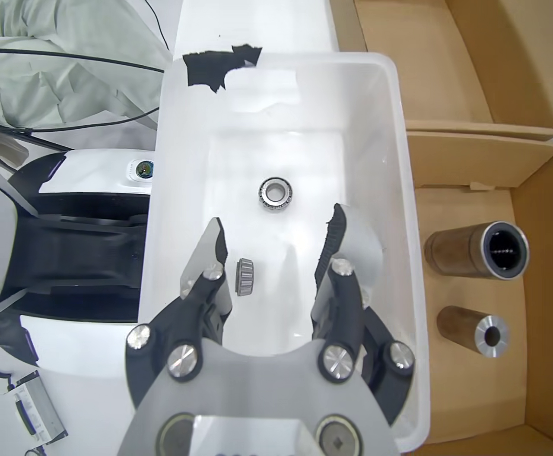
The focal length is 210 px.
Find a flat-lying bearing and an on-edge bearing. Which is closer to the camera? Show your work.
Flat-lying bearing: at (276, 193), depth: about 23.6 cm
On-edge bearing: at (244, 276), depth: about 19.6 cm
Compare the depths: 19.6 < 23.6
Answer: on-edge bearing
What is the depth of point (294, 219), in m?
0.239
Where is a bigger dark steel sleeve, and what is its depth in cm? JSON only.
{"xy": [457, 254], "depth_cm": 18.3}
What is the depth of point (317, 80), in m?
0.184
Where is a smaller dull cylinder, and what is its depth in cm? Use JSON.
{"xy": [457, 324], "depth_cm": 18.7}
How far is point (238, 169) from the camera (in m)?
0.252
